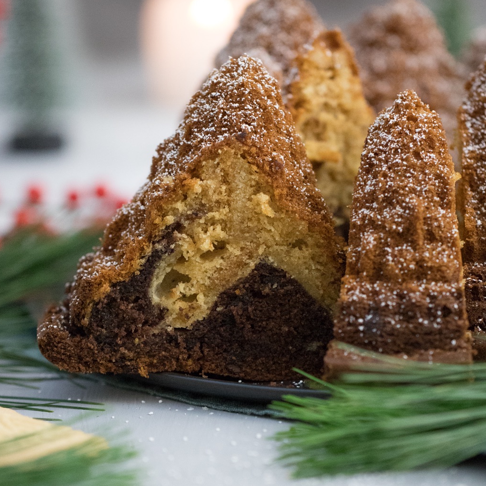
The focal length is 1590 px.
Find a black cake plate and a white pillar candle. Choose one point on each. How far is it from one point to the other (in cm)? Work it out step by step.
Black cake plate: pixel (232, 387), depth ≈ 41.9 cm
White pillar candle: pixel (189, 29), depth ≈ 87.6 cm
Difference across the image ≈ 17.5 cm
Depth difference = 87.6 − 41.9 = 45.7 cm
Distance = √(difference across the image² + depth difference²) = √(17.5² + 45.7²) = 48.9 cm
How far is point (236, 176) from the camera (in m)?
0.43
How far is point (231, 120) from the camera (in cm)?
43.0
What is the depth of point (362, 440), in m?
0.38
